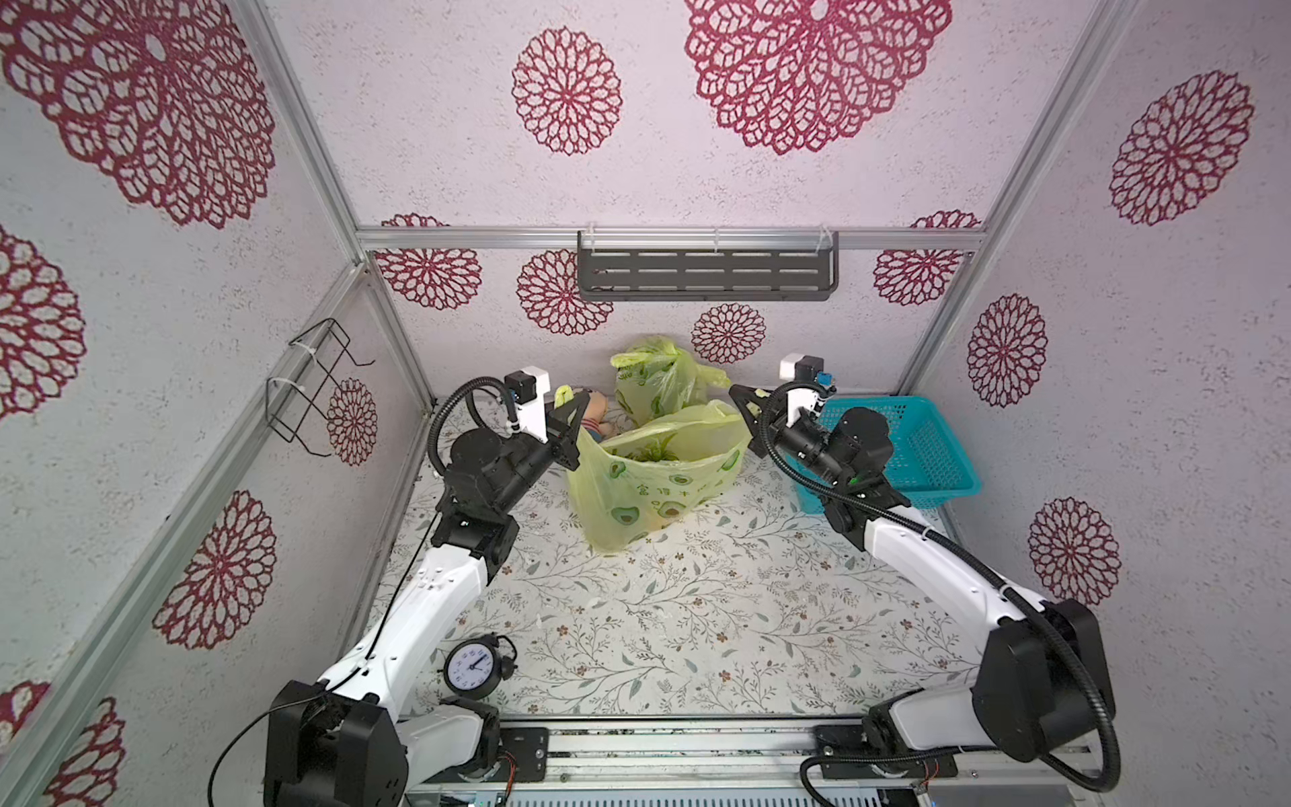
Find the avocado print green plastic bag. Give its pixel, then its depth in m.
(657, 378), 0.968 m
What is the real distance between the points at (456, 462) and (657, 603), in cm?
50.8
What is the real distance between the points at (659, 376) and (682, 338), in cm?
23.2
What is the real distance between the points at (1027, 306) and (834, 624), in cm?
65.6
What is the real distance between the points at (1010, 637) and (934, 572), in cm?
9.8
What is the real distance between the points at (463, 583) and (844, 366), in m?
1.03
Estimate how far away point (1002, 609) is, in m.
0.46
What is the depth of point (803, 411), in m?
0.68
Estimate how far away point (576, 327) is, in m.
1.13
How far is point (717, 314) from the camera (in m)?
1.11
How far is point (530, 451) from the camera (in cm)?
64.1
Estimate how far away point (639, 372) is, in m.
1.01
